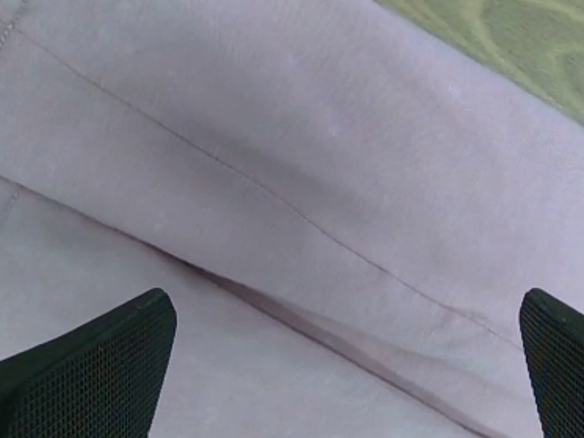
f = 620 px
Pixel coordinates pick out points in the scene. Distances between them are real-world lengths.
What is the distance between the spot at pixel (x=508, y=113) and the spot at pixel (x=88, y=327), measured point to point?
Approx. 5.7 inches.
what depth is the spot at pixel (x=581, y=121) at
Approx. 7.9 inches.
Camera-to-spot at pixel (x=357, y=88) range?
Approx. 7.4 inches.
How far away does the spot at pixel (x=425, y=380) sit from the point where this was shot?
Approx. 8.5 inches.
